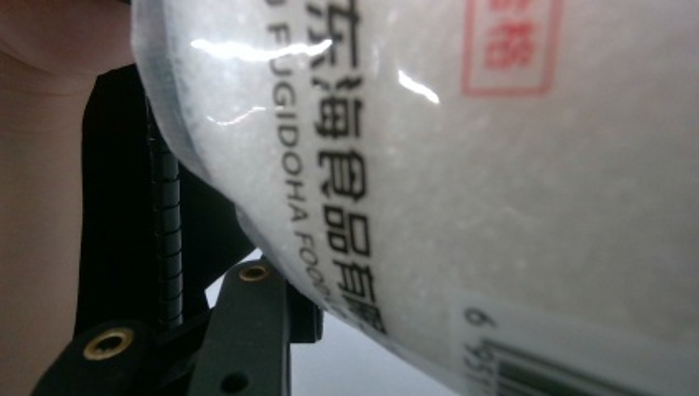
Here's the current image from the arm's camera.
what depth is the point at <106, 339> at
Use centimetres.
It's about 7.4 centimetres away.
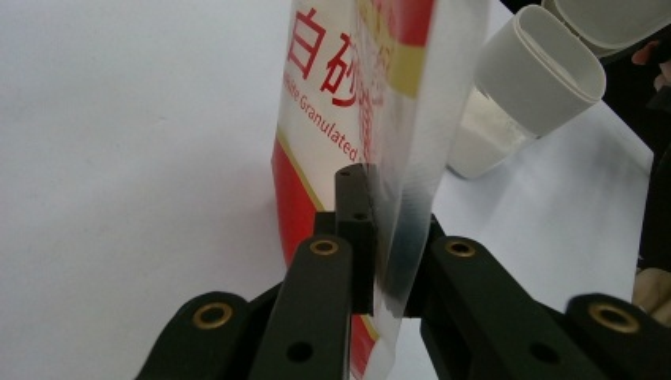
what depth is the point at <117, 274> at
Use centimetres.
It's about 15.2 centimetres away.
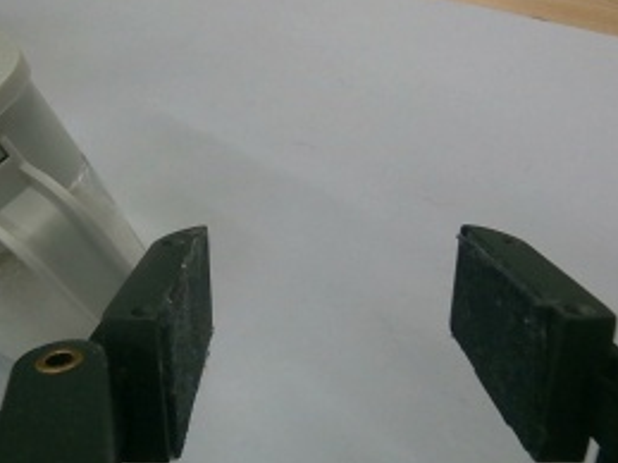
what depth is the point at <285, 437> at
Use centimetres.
It's about 17.8 centimetres away.
